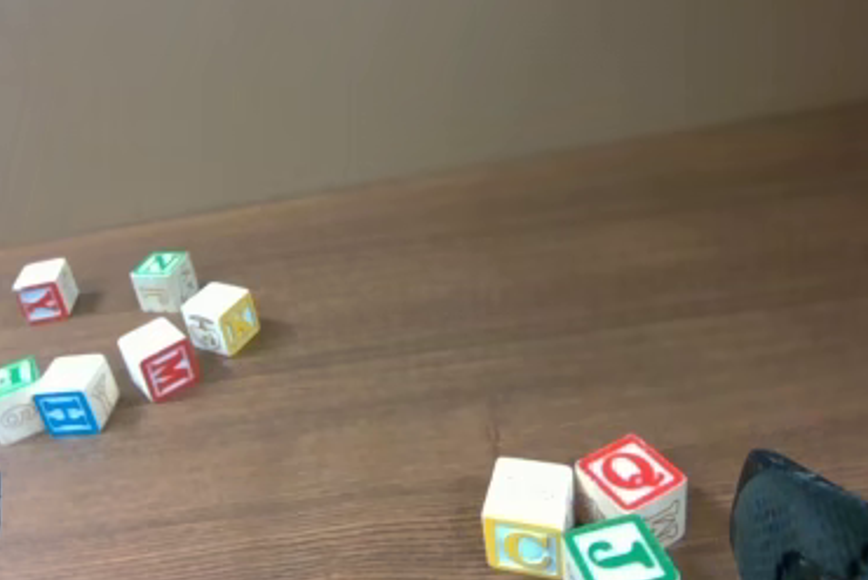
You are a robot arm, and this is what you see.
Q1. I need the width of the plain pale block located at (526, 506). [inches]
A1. 1.2

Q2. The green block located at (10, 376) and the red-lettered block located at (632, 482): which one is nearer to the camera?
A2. red-lettered block

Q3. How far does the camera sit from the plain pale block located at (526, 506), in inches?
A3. 11.0

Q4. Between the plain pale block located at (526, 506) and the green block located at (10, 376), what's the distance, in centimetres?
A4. 28.4

